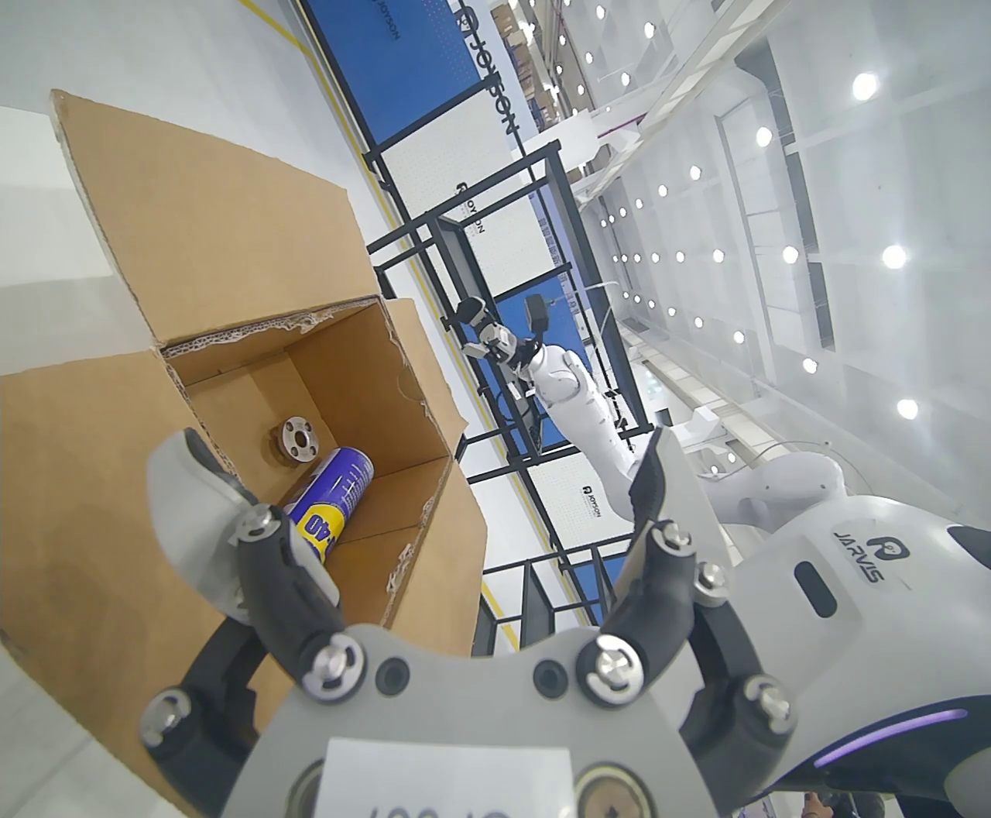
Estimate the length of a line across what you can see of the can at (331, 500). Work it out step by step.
Actual size: about 5.8 cm
Opposite edges: (305, 484), (352, 513)
Size in pixels = sqrt((352 - 305)^2 + (513 - 484)^2) = 55 px
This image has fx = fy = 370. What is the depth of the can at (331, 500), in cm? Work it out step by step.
Distance = focal length * actual size / size in pixels = 370 * 5.8 / 55 = 39.0 cm
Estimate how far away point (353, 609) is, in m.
0.288
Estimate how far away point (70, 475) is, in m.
0.110
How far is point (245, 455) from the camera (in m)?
0.371
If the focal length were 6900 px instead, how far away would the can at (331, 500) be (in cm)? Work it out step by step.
Distance = focal length * actual size / size in pixels = 6900 * 5.8 / 55 = 727.6 cm
